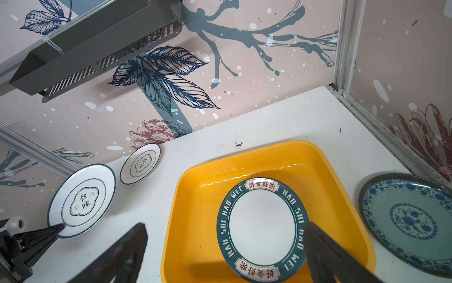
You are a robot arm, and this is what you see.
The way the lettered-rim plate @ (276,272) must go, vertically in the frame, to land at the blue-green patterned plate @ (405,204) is up.
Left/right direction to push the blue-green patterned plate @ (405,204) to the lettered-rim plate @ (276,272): left.
